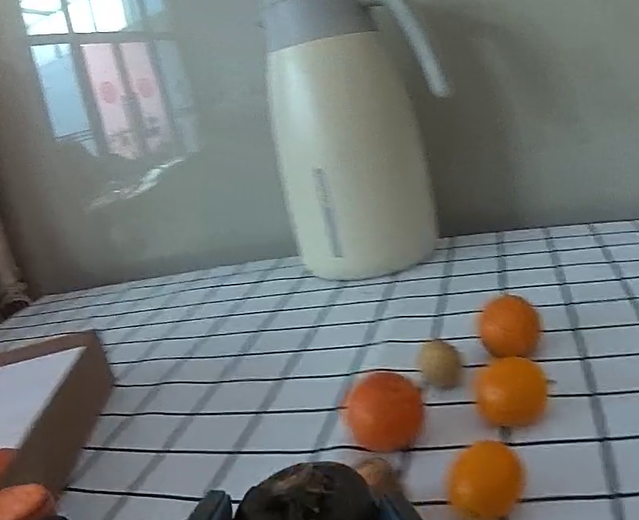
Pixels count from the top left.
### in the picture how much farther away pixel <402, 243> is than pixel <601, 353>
Seen from the camera, pixel <402, 243> lies further off than pixel <601, 353> by about 20.5 centimetres.

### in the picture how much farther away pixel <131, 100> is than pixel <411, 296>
Seen from the camera, pixel <131, 100> lies further off than pixel <411, 296> by about 22.6 centimetres.

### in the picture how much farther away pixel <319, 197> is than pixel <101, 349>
Seen from the camera, pixel <319, 197> lies further off than pixel <101, 349> by about 10.5 centimetres.

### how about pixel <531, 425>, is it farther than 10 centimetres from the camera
yes

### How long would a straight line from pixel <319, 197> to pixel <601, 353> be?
The estimated distance from pixel <601, 353> to pixel <319, 197> is 27.7 centimetres.

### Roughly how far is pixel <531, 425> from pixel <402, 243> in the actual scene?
Measured in 3D, the distance from pixel <531, 425> to pixel <402, 243> is 27.2 centimetres.

